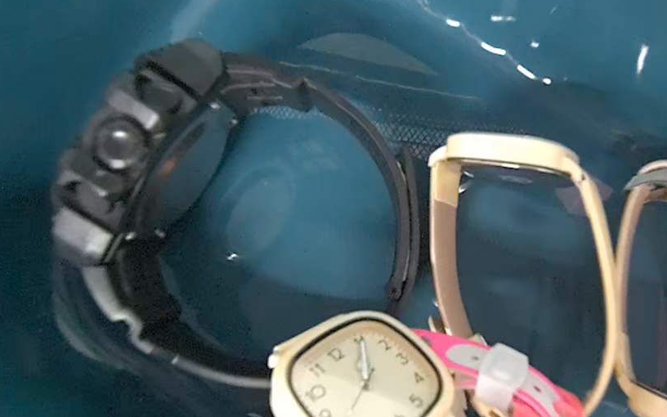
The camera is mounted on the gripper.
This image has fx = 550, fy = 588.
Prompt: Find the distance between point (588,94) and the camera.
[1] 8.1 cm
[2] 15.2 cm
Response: [2] 15.2 cm

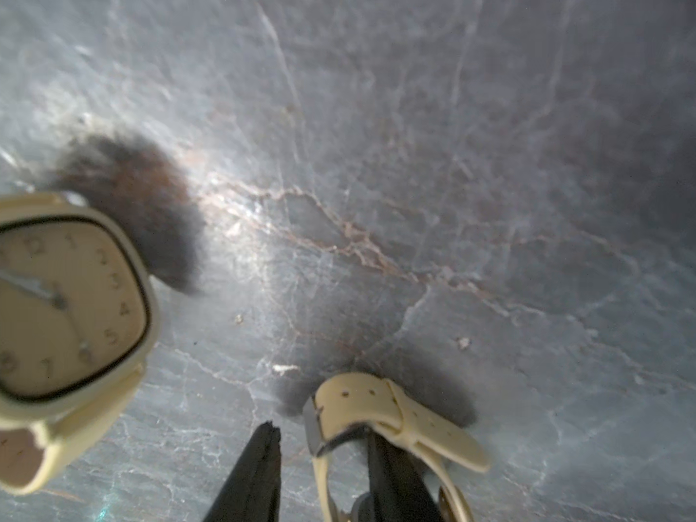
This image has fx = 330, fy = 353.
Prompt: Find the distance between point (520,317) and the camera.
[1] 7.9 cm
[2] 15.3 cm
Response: [1] 7.9 cm

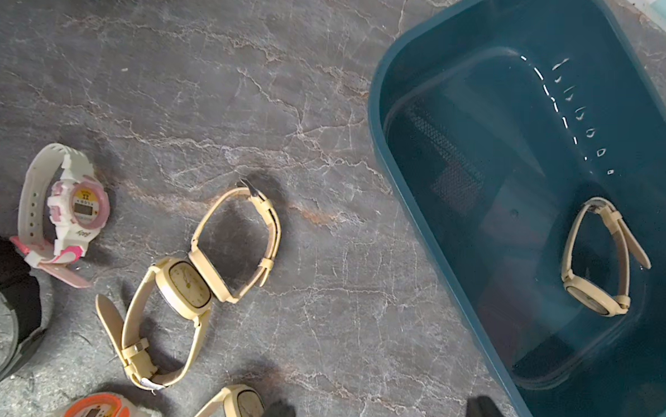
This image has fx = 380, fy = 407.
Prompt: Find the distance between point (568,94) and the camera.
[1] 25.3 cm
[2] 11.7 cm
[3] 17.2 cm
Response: [1] 25.3 cm

